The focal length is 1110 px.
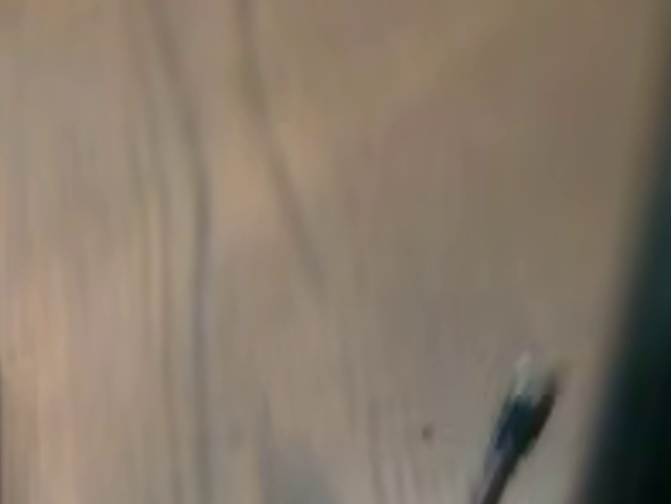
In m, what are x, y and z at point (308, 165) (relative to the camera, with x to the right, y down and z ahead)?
(-0.010, -0.036, 0.468)

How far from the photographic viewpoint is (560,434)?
13.27 inches

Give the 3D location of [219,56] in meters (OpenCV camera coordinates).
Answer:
(-0.053, -0.093, 0.544)

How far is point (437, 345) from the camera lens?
1.261 ft

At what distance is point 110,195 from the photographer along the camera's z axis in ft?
1.845

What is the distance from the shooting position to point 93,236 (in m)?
0.557

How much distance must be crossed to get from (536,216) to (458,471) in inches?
3.58

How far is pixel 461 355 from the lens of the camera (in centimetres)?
37.5

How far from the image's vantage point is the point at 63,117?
24.56 inches

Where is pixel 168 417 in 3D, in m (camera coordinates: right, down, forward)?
(-0.067, 0.069, 0.468)

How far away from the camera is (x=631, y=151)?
14.18 inches

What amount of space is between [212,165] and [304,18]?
7.8 cm

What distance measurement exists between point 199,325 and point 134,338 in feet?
0.135

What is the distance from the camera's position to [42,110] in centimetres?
64.1

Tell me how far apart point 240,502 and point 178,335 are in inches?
3.57

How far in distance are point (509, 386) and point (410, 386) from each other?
42 mm

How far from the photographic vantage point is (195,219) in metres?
0.507
